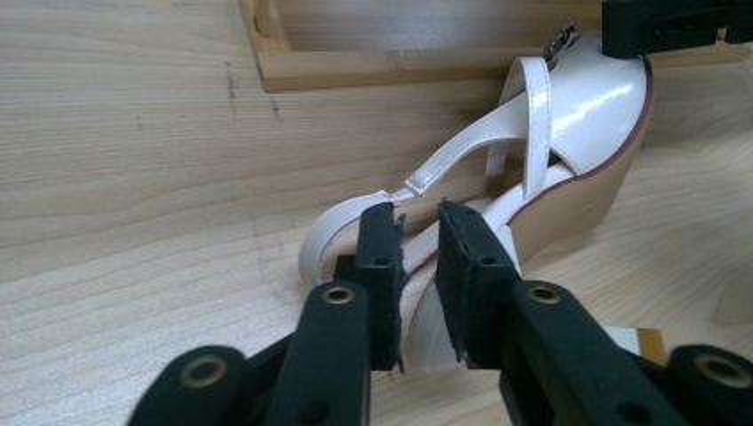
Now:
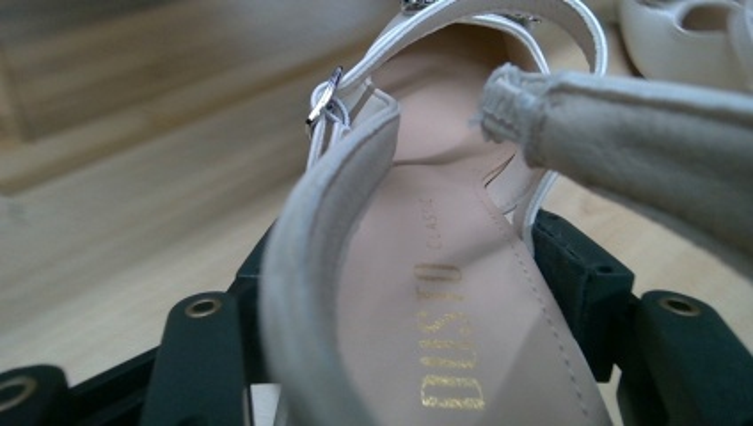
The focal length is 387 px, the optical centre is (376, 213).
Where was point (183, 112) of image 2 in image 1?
[424, 71]
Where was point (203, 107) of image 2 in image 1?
[439, 73]
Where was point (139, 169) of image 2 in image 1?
[379, 109]
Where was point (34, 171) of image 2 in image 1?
[297, 77]
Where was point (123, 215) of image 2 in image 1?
[366, 146]
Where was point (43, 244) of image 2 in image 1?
[297, 146]
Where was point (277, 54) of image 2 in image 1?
[501, 48]
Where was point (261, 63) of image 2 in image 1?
[491, 51]
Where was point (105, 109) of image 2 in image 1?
[353, 43]
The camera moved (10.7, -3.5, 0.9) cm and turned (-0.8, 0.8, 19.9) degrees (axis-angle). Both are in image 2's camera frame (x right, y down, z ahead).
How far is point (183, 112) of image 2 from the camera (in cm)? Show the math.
In image 1: (424, 71)
Lens distortion: small
With the camera's turn undone = (424, 71) rotated by (0.8, -0.8, -19.9) degrees = (367, 58)
Shift in x = 367 - 183 = 184 px
Pixels from centre = 367 - 376 = -9 px
Depth = (focal length × move right - pixels from centre × move ahead) / shift = (387 × 10.7 - (-9) × 0.9) / 184 = (4140.9 - (-8.1)) / 184 = 4149 / 184 = 22.5 cm
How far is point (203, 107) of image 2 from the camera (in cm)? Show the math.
In image 1: (439, 73)
Lens distortion: small
With the camera's turn undone = (439, 73) rotated by (0.8, -0.8, -19.9) degrees = (381, 55)
Shift in x = 381 - 203 = 178 px
Pixels from centre = 381 - 376 = 5 px
Depth = (focal length × move right - pixels from centre × move ahead) / shift = (387 × 10.7 - 5 × 0.9) / 178 = (4140.9 - 4.5) / 178 = 4136.4 / 178 = 23.2 cm
